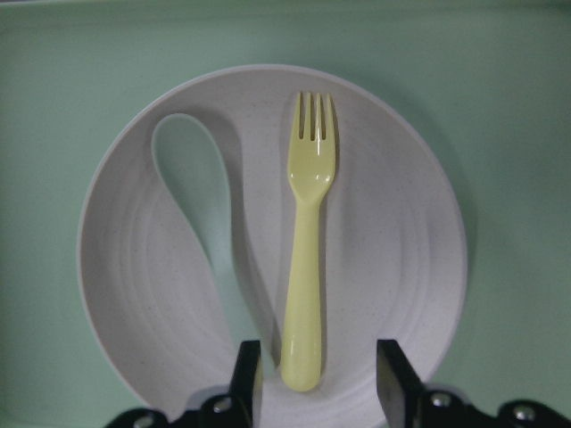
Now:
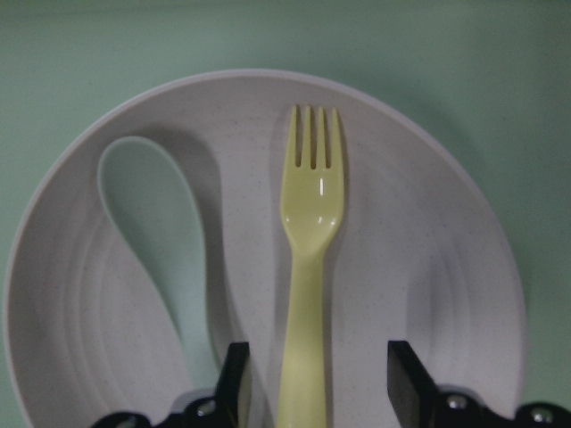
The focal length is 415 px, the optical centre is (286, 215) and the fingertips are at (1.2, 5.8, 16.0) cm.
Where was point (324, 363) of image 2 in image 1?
[319, 290]
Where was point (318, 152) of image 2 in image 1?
[316, 127]
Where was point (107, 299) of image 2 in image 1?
[152, 242]
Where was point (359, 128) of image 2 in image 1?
[347, 109]
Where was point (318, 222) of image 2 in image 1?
[316, 179]
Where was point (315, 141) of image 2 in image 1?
[314, 119]
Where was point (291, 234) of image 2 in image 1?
[295, 190]
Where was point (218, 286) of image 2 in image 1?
[239, 231]
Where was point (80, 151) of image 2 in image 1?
[140, 124]
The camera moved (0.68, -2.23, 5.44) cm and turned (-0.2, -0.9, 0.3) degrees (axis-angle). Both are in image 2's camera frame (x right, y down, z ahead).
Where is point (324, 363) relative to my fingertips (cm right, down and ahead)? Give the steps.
Match in image 1: (319, 290)
Lens distortion: small
With the camera's turn undone = (319, 290) rotated by (0.2, 0.9, -0.3) degrees = (326, 288)
Parallax in y = 288 - 363 = -75 px
Pixels from centre = 288 - 215 = 73 px
Depth = (focal length * move down - pixels from centre * move ahead) / parallax = (415 * (-2.23) - 73 * 5.44) / (-75) = (-925.45 - 397.12) / (-75) = -1322.57 / (-75) = 17.6 cm
Right of the camera = (x - centre x) * depth / focal length = (324 - 286) * 17.6 / 415 = 1.6 cm
Down from the camera = (y - centre y) * depth / focal length = (363 - 215) * 17.6 / 415 = 6.3 cm
From the fingertips = (right, down, depth) - fingertips = (1.6, 6.3, 17.6) - (1.2, 5.8, 16.0) = (0.4, 0.5, 1.6) cm
Would the fingertips close on that exact spot? no
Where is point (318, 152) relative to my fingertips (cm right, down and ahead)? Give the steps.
Match in image 1: (316, 127)
Lens distortion: small
With the camera's turn undone = (316, 127) rotated by (0.2, 0.9, -0.3) degrees = (322, 125)
Parallax in y = 125 - 152 = -27 px
Pixels from centre = 125 - 215 = -90 px
Depth = (focal length * move down - pixels from centre * move ahead) / parallax = (415 * (-2.23) - (-90) * 5.44) / (-27) = (-925.45 - (-489.6)) / (-27) = -435.85 / (-27) = 16.1 cm
Right of the camera = (x - centre x) * depth / focal length = (318 - 286) * 16.1 / 415 = 1.2 cm
Down from the camera = (y - centre y) * depth / focal length = (152 - 215) * 16.1 / 415 = -2.4 cm
From the fingertips = (right, down, depth) - fingertips = (1.2, -2.4, 16.1) - (1.2, 5.8, 16.0) = (0.0, -8.2, 0.1) cm
Would the fingertips close on that exact spot? no
